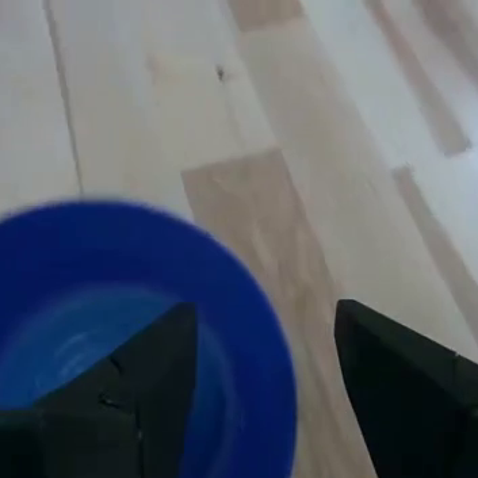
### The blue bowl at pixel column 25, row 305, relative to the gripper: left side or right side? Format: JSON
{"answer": "left"}

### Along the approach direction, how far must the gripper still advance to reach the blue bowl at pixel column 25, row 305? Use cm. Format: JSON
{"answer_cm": 3.9}

